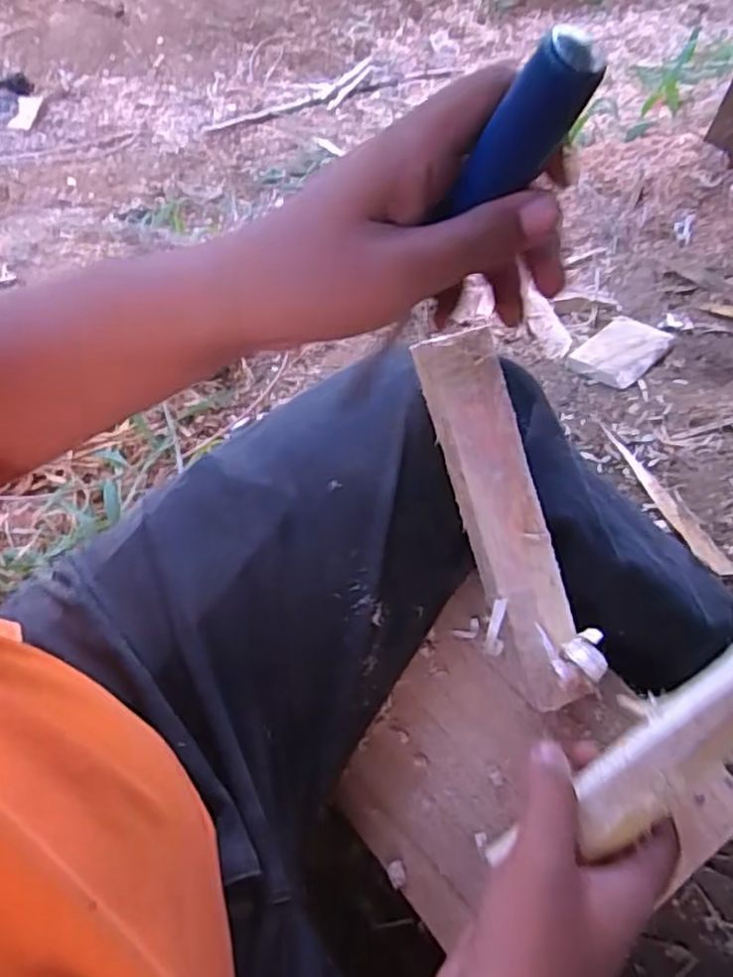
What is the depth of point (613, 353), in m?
1.058
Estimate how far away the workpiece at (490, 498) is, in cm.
42.4
